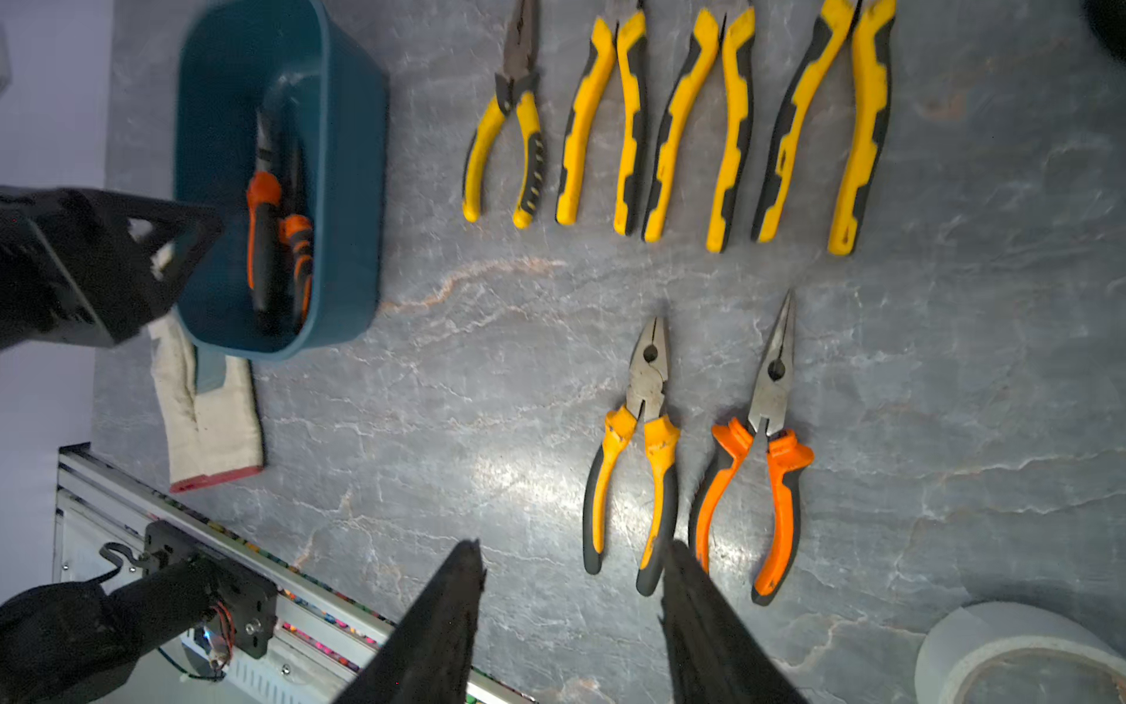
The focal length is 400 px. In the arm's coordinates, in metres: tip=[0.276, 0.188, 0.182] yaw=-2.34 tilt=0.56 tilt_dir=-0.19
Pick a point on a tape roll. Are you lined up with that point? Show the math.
Tape roll: at (976, 646)
Spot straight below the gripper: (649, 433)
Offset right in the image ~ 0.154 m
Offset up in the image ~ -0.083 m
Image right, in the arm's axes = (cos(yaw), sin(yaw)) = (cos(-2.34), sin(-2.34)) = (-0.696, -0.718)
Image up, in the arm's axes = (-sin(yaw), cos(yaw)) = (0.718, -0.696)
Move = offset right * image right + offset up * image up = 0.154 * (-0.696, -0.718) + (-0.083) * (0.718, -0.696) = (-0.167, -0.053) m
Goal = tip + move = (0.276, 0.188) + (-0.167, -0.053) = (0.109, 0.135) m
Distance to move = sqrt((-0.167)**2 + (-0.053)**2) = 0.175 m
Lined up (within 0.02 m)? 0.175 >= 0.02, so no
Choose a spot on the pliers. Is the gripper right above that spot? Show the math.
Pliers: at (650, 378)
Spot straight below the gripper: (649, 433)
Offset right in the image ~ 0.000 m
Offset up in the image ~ 0.030 m
Image right, in the arm's axes = (cos(yaw), sin(yaw)) = (cos(-2.34), sin(-2.34)) = (-0.696, -0.718)
Image up, in the arm's axes = (-sin(yaw), cos(yaw)) = (0.718, -0.696)
Move = offset right * image right + offset up * image up = 0.000 * (-0.696, -0.718) + 0.030 * (0.718, -0.696) = (0.022, -0.021) m
Goal = tip + move = (0.276, 0.188) + (0.022, -0.021) = (0.298, 0.167) m
Distance to move = sqrt(0.022**2 + (-0.021)**2) = 0.030 m
Lined up (within 0.02 m)? 0.030 >= 0.02, so no
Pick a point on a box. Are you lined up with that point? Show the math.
Box: at (348, 182)
Spot straight below the gripper: (649, 433)
Offset right in the image ~ -0.212 m
Offset up in the image ~ 0.157 m
Image right, in the arm's axes = (cos(yaw), sin(yaw)) = (cos(-2.34), sin(-2.34)) = (-0.696, -0.718)
Image up, in the arm's axes = (-sin(yaw), cos(yaw)) = (0.718, -0.696)
Move = offset right * image right + offset up * image up = -0.212 * (-0.696, -0.718) + 0.157 * (0.718, -0.696) = (0.260, 0.043) m
Goal = tip + move = (0.276, 0.188) + (0.260, 0.043) = (0.536, 0.231) m
Distance to move = sqrt(0.260**2 + 0.043**2) = 0.264 m
Lined up (within 0.02 m)? 0.264 >= 0.02, so no
